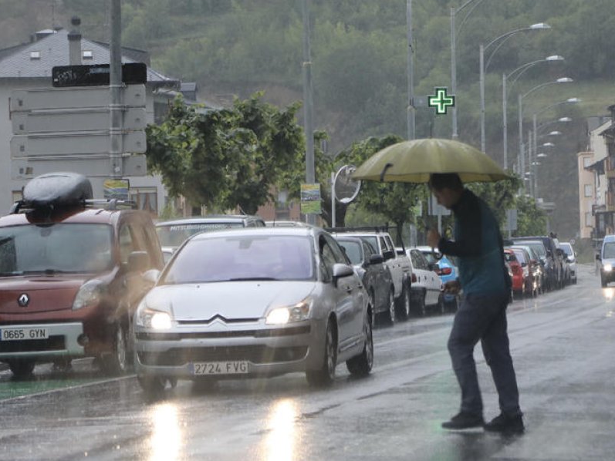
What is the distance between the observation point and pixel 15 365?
2050cm

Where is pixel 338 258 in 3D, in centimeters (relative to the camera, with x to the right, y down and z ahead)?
(32, 29, 1808)

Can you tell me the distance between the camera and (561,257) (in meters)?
71.1

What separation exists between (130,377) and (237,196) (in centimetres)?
3034

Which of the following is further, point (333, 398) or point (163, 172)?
point (163, 172)

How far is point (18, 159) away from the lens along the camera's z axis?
109ft

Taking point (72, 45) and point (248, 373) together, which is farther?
point (72, 45)

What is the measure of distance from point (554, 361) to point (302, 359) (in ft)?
14.0

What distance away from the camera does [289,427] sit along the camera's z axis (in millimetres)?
12091

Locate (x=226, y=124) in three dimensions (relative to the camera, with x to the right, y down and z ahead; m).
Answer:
(-2.21, -2.90, 47.40)

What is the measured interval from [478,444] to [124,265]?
10032 mm

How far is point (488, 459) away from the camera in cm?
1026

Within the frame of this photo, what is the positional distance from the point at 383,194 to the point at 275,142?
1450 centimetres

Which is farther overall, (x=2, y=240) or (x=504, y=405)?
(x=2, y=240)

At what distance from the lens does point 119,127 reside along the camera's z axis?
97.7 ft

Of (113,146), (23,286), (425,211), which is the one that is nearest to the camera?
(23,286)

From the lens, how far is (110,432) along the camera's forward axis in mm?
12317

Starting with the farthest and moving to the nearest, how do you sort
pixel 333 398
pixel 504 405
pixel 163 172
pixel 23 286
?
pixel 163 172
pixel 23 286
pixel 333 398
pixel 504 405

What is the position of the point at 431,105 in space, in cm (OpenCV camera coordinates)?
(344, -345, 4785)

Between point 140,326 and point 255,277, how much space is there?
135cm

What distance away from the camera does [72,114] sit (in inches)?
1258

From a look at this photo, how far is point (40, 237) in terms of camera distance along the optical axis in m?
20.4

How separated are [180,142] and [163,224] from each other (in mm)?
15287
